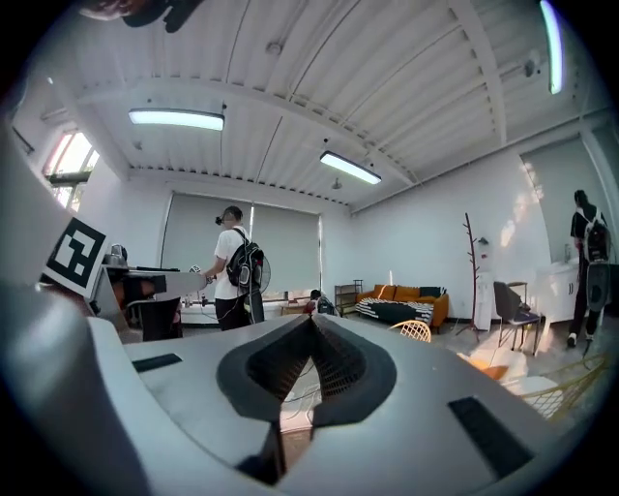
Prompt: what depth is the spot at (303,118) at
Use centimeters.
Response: 131.1

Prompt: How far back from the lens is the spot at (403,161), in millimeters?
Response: 2117

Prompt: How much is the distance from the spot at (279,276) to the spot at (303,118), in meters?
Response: 2.749

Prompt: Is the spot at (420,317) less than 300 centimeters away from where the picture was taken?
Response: yes

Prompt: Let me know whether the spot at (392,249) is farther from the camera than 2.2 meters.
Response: yes

